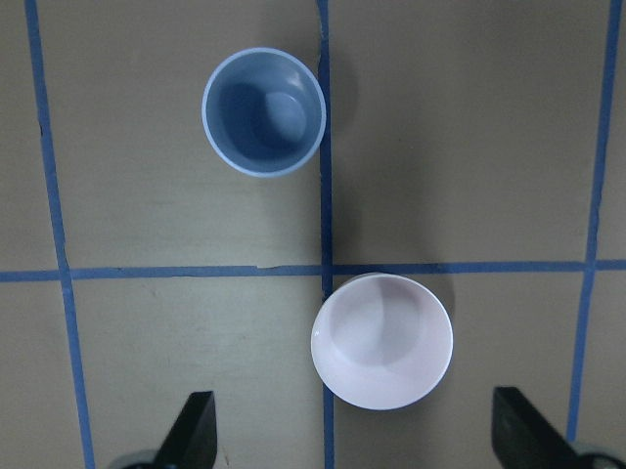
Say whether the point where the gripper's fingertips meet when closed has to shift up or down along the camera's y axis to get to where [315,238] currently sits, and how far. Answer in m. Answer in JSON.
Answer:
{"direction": "up", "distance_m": 0.055}

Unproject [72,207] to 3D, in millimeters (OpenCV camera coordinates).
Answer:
(-214, -25, 401)

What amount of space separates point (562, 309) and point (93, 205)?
43.7 centimetres

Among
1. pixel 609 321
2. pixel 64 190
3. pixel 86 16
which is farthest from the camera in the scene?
pixel 609 321

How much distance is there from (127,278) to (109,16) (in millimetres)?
224

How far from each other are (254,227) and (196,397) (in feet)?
0.887

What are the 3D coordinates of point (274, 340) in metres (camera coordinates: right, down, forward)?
(-0.039, 0.098, 0.426)

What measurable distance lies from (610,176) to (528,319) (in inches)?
5.76

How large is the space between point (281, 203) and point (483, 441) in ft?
1.012

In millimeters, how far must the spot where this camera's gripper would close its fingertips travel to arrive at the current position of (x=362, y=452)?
334

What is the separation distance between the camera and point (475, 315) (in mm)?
422

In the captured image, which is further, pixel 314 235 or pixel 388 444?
pixel 388 444

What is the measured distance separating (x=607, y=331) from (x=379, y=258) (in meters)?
0.229

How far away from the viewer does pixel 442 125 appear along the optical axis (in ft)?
1.269

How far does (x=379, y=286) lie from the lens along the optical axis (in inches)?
16.10

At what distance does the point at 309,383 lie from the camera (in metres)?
0.436

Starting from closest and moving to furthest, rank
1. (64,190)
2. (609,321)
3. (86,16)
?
(86,16)
(64,190)
(609,321)

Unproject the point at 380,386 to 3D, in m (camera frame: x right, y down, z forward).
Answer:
(0.058, 0.135, 0.406)

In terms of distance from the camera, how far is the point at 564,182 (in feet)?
1.303

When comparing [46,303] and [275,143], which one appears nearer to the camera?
[275,143]

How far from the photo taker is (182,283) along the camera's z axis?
1.362 feet

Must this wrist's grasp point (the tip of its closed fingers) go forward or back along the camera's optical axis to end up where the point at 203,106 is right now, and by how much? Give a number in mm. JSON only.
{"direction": "forward", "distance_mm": 125}

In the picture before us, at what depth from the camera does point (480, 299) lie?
41.9cm

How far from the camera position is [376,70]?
0.378m

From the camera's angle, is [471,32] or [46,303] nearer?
[471,32]

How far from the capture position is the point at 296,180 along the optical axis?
1.302ft

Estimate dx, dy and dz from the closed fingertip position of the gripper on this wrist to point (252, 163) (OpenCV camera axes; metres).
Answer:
(-0.057, -0.110, 0.165)
